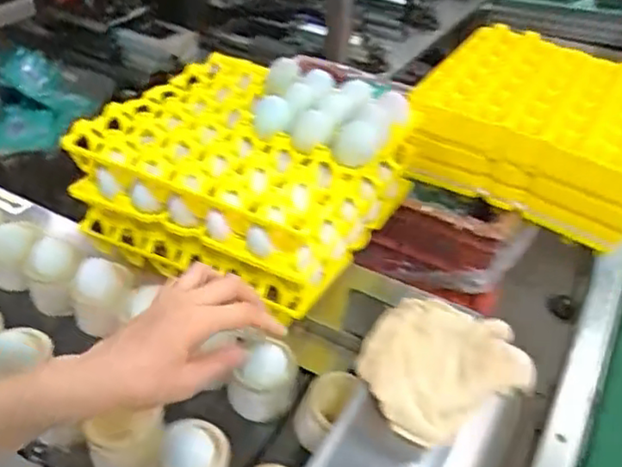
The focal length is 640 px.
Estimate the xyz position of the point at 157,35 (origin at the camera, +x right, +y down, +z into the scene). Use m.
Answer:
(-0.415, -0.534, 1.732)

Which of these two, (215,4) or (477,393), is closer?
(477,393)

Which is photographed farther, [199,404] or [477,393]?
[199,404]

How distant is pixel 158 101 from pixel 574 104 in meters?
0.521

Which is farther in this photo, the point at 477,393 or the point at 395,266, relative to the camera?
the point at 395,266

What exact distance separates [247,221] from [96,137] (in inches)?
8.12

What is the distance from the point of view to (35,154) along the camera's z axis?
5.147 feet

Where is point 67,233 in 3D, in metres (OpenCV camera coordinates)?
(-0.312, -0.001, 0.822)

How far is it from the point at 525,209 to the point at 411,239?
14.6 cm

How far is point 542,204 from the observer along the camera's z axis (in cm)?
77.3

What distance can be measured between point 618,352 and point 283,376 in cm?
52.7

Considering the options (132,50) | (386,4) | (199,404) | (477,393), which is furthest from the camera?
(386,4)

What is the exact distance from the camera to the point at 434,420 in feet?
1.570

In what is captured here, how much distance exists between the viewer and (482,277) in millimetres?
807

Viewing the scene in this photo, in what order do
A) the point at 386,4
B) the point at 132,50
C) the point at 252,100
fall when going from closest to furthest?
the point at 252,100
the point at 132,50
the point at 386,4

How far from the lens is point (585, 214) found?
0.747 meters

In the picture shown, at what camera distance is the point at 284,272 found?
1.976ft

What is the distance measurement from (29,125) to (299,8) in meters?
0.774

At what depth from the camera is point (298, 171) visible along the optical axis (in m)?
0.658

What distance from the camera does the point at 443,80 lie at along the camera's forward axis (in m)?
0.808

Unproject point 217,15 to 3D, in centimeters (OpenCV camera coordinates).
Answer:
(-29.9, -69.6, 205.3)

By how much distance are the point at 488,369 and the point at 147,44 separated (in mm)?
1462

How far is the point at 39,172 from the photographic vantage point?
1.580m
